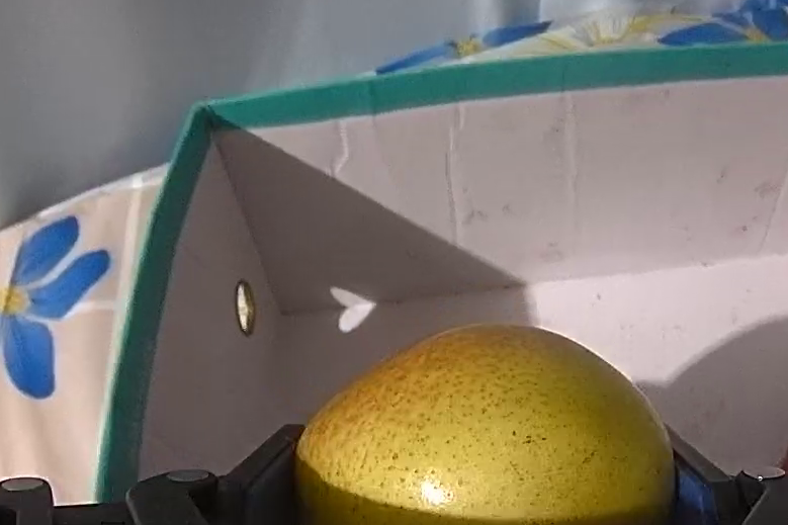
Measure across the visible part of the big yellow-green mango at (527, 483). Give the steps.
True size: about 6.0 cm
Endpoints: (297, 483), (673, 483)
Size in the image = 673 - 297 = 376 px
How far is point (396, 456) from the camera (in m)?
0.106
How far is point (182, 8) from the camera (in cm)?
32.6
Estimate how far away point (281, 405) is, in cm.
26.8
